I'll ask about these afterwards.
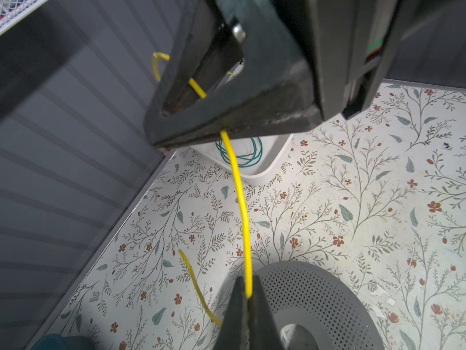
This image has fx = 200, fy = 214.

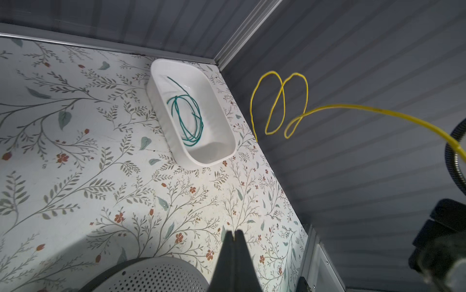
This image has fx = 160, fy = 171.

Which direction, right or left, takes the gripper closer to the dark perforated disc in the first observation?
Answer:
right
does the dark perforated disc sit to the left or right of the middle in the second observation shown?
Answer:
left
